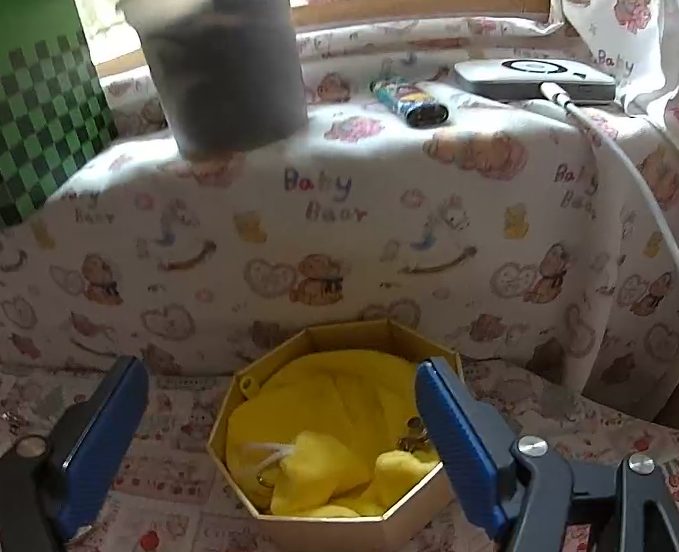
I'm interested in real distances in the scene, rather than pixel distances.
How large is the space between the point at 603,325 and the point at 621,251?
0.043 m

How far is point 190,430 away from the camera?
0.228 metres

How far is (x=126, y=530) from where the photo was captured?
170 millimetres

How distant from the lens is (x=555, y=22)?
9.34 inches

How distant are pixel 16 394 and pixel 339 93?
1.103ft

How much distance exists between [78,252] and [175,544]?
0.171m

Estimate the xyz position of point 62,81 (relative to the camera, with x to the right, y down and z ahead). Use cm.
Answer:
(-17.3, -12.3, 20.1)

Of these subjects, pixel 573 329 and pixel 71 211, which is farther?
pixel 573 329

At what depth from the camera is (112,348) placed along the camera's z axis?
0.843 feet

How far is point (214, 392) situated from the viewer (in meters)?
0.250

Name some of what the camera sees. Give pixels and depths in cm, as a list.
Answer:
- lighter [412,101]: 19.1 cm
- gold octagonal box [334,445]: 16.3 cm

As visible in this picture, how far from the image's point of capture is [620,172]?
0.538ft

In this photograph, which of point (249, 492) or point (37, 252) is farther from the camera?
point (37, 252)

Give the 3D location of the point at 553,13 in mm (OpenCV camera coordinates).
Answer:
(168, -189, 237)

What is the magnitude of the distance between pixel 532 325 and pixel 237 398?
0.176m

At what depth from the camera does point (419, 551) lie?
0.153 meters

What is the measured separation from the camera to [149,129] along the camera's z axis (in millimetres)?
270

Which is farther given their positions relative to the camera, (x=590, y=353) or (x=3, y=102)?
(x=590, y=353)
